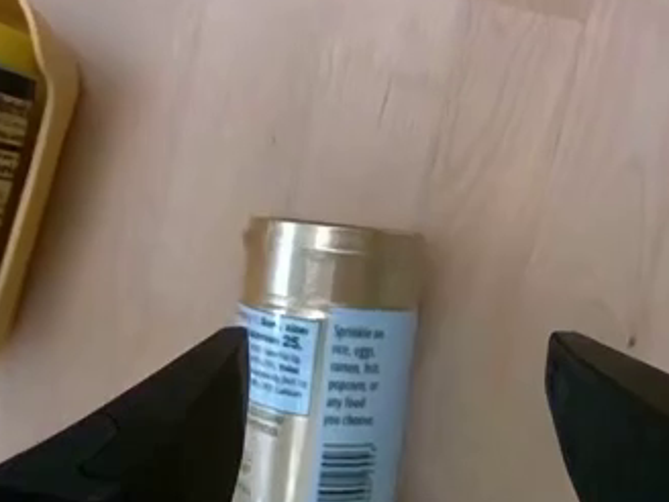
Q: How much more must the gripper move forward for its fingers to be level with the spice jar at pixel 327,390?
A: 7.6 cm
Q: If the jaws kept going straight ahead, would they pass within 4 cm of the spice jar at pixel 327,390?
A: No
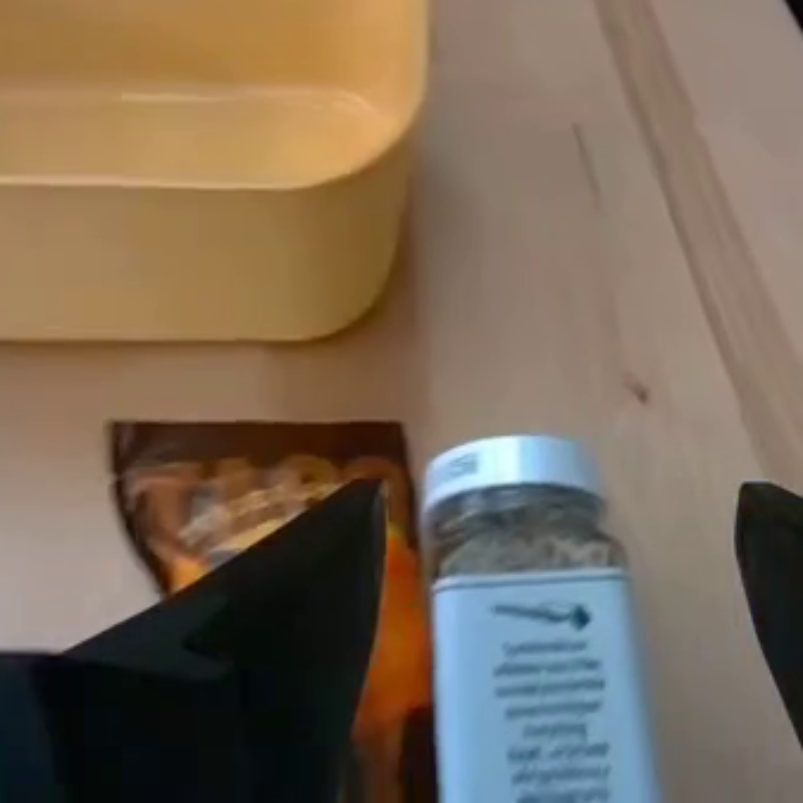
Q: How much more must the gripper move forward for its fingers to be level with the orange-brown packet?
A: 7.7 cm
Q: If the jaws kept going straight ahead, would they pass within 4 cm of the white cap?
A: Yes
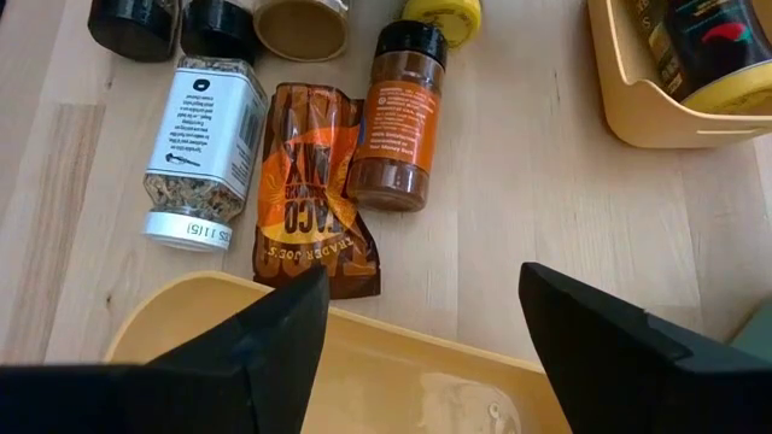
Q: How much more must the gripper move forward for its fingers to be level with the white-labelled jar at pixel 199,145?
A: 11.1 cm
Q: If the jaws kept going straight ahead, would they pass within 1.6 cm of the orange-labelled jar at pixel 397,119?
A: No
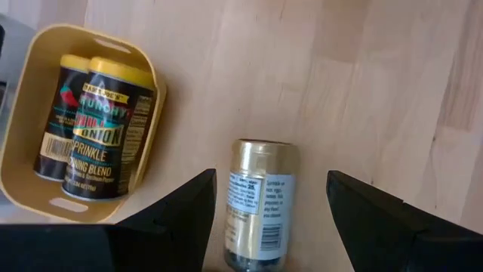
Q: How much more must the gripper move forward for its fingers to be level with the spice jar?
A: 7.2 cm
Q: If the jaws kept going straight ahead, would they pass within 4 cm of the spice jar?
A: No
